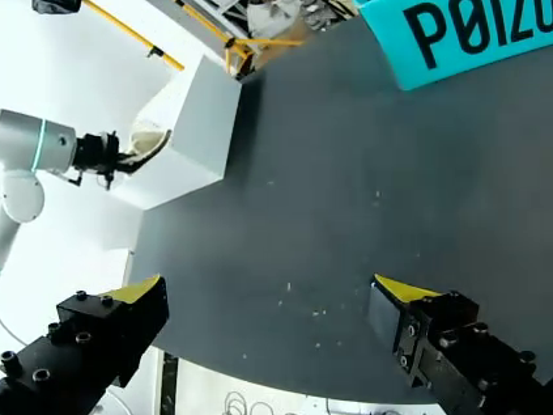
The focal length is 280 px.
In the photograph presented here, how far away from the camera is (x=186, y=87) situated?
0.68 m

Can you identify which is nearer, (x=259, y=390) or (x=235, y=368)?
(x=235, y=368)

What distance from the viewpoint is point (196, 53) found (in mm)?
1961

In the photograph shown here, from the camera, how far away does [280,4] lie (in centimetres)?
183.6

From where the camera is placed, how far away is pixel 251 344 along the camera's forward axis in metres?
0.37

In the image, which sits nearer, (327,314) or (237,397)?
(327,314)

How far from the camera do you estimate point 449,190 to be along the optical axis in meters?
0.27

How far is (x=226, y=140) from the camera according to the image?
0.59 meters

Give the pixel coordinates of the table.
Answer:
[438,176]

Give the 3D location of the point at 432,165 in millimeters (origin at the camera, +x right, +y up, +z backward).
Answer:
(188, 47, -293)

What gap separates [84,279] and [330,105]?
5.198ft

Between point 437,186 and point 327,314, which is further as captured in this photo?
point 327,314

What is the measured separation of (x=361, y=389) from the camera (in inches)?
9.80

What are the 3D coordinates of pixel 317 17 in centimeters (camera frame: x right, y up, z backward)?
(28.6, 126.4, -152.6)

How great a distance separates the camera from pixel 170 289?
549mm

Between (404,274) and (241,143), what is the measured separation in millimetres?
426

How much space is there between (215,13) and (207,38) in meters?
0.24
